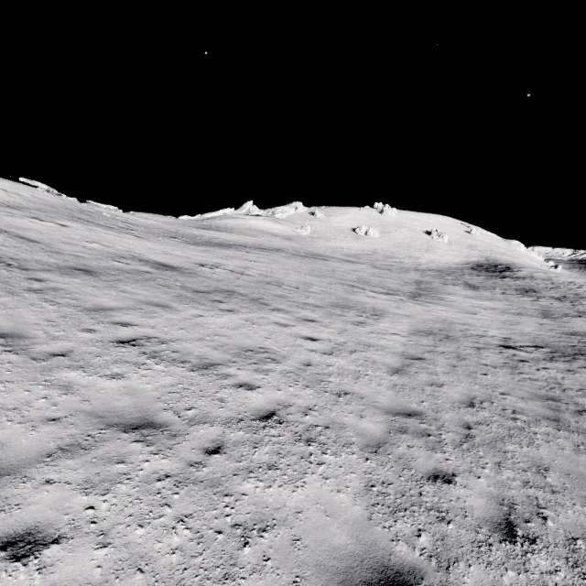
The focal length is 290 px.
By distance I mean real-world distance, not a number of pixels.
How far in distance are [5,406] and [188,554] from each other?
383 cm

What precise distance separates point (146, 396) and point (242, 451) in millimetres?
2248

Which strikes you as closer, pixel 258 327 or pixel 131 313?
pixel 131 313

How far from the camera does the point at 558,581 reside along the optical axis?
12.1ft

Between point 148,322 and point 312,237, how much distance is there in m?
68.7

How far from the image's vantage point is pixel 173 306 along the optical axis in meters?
10.3

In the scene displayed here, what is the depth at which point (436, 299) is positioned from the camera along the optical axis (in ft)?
79.8

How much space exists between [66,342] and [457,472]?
8.57 m

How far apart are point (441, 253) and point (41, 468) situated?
88339 millimetres

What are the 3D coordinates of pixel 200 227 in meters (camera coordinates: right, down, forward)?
(-15.91, -11.21, 50.16)

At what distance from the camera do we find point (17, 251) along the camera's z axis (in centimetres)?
1190

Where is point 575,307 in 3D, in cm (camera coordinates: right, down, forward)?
(2788, 140, 2892)

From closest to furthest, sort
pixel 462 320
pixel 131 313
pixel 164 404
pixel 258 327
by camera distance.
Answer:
pixel 164 404 < pixel 131 313 < pixel 258 327 < pixel 462 320

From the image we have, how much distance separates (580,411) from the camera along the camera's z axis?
8.66 m

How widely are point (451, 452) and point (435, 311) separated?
50.1 feet

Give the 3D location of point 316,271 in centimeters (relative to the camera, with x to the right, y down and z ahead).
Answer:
(202, -187, 2541)

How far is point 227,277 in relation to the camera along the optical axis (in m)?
16.0

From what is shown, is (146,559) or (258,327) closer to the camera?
(146,559)

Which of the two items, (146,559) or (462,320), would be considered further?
(462,320)

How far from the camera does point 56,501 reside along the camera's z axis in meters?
3.47

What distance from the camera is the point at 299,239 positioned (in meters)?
67.6

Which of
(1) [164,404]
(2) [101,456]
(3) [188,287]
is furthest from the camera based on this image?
(3) [188,287]

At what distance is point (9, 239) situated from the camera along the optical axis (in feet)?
43.1
